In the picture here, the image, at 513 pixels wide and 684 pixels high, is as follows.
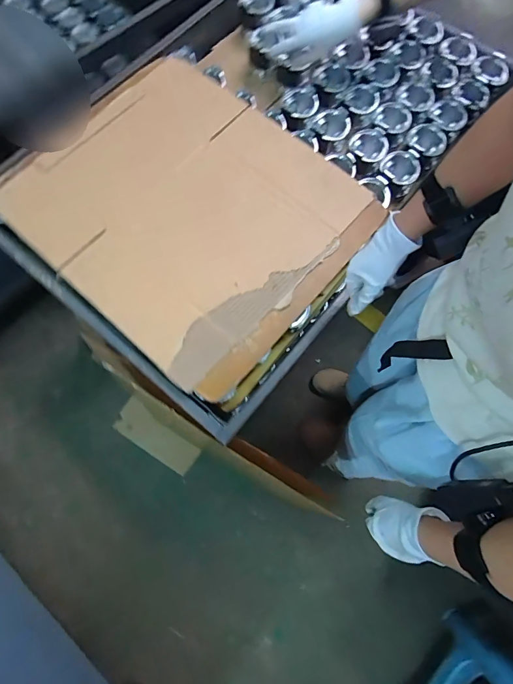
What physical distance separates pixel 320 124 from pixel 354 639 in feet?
4.617

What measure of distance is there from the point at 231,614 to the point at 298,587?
0.722 feet

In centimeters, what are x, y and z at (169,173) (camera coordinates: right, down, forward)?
(-18.1, -34.8, 76.6)

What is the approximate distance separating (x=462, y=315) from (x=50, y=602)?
4.404ft

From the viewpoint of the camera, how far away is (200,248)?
85.6 centimetres

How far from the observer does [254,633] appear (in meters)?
1.114

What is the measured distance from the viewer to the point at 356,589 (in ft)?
3.763

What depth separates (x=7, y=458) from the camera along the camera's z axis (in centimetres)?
123.1

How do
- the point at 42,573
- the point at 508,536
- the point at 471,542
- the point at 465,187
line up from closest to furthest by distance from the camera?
1. the point at 508,536
2. the point at 471,542
3. the point at 465,187
4. the point at 42,573

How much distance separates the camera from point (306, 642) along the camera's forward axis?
110.9 centimetres

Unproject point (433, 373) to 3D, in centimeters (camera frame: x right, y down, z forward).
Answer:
(21.0, 3.8, 44.0)

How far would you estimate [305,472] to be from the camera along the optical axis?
126.1 centimetres

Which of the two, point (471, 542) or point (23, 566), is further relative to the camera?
point (23, 566)

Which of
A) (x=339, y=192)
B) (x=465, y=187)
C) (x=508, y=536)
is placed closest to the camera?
(x=508, y=536)

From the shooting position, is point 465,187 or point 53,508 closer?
point 465,187

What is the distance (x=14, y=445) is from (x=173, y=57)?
1.256m

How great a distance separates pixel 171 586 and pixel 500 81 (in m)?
1.654

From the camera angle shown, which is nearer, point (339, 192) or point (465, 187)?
point (465, 187)

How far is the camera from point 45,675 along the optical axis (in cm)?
103.2

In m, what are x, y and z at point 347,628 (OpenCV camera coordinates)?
(0.273, 0.859, 1.107)

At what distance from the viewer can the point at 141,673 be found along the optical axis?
1.031m

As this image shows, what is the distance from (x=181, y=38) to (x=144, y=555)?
1.497 metres

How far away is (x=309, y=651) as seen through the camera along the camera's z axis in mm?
1102
